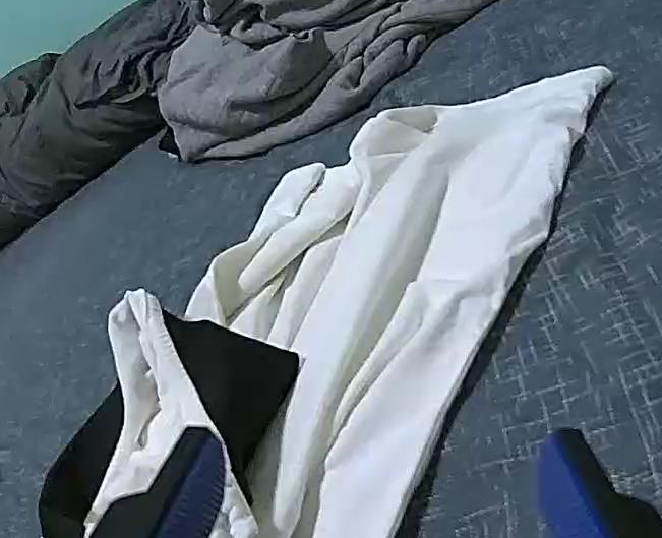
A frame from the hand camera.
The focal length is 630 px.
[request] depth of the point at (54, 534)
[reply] 10.8 inches or so.
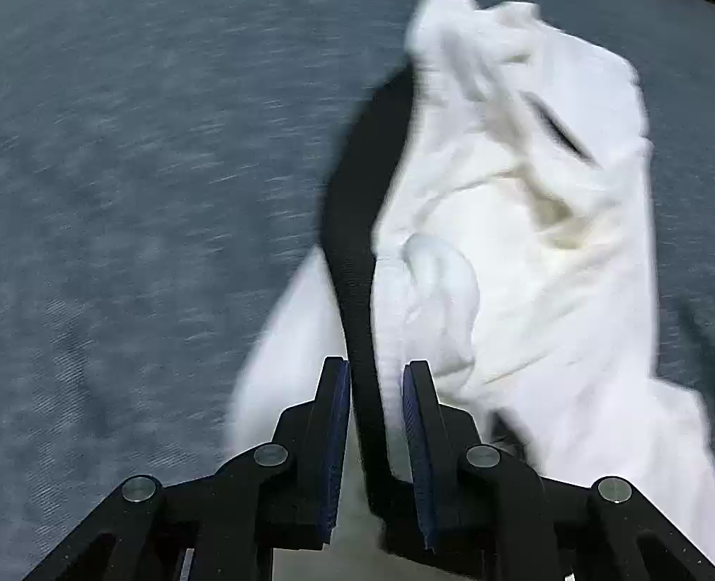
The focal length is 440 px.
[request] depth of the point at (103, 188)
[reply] 7.8 inches or so.
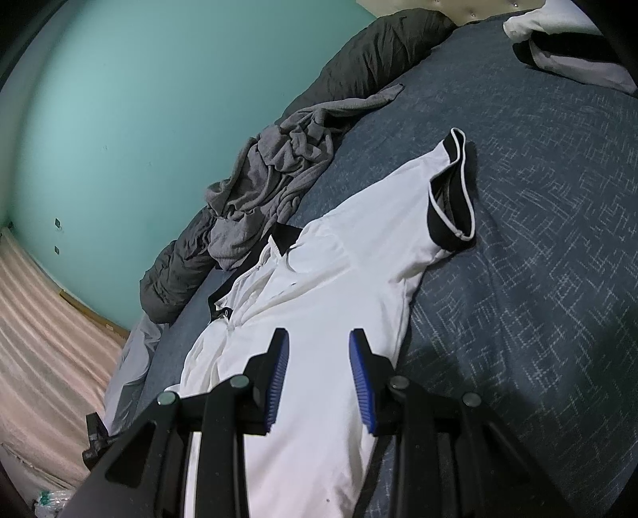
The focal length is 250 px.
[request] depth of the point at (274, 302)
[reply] 11.8 inches or so.
